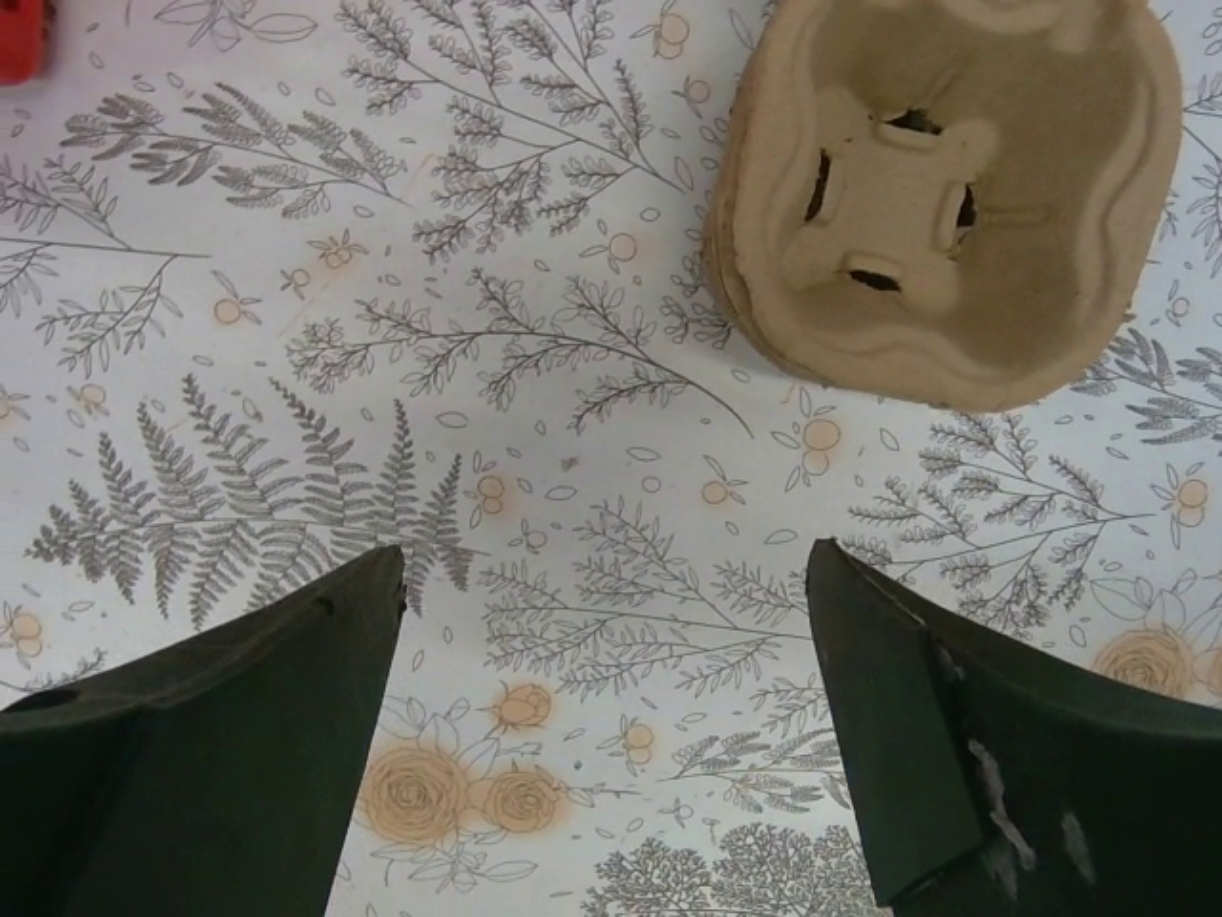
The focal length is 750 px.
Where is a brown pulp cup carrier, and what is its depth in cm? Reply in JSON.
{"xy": [936, 211], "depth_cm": 21.7}
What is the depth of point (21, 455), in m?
0.258
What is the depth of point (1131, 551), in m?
0.272
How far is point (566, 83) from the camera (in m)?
0.240
